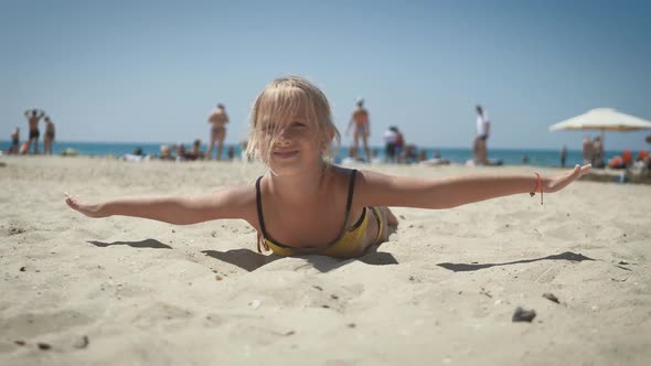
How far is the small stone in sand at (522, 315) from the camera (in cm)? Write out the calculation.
Edge pixels: (512, 314), (536, 315)
True span: about 9.6 cm
Span in the image = sqrt((536 - 512)^2 + (315 - 314)^2) = 24 px
Focal length: about 470 px
Distance from the camera = focal length * true span / span in the image = 470 * 9.6 / 24 = 188.0 cm
